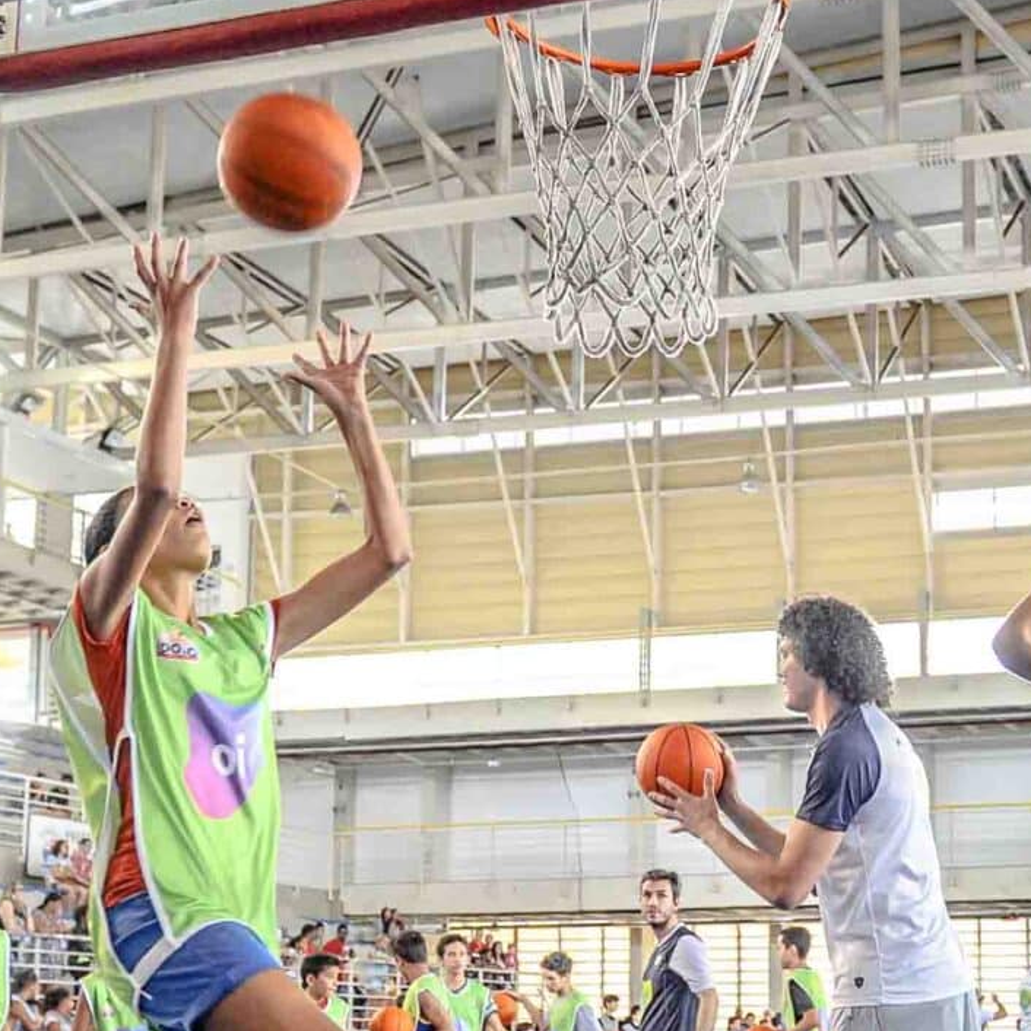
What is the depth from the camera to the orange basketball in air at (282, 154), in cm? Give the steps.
Edge pixels: (217, 162), (364, 162)
True size across the view ≈ 28.8 cm
Size in pixels = 364 - 217 = 147 px
Focal length ≈ 2020 px
Distance = focal length × true size / size in pixels = 2020 × 28.8 / 147 = 395.8 cm
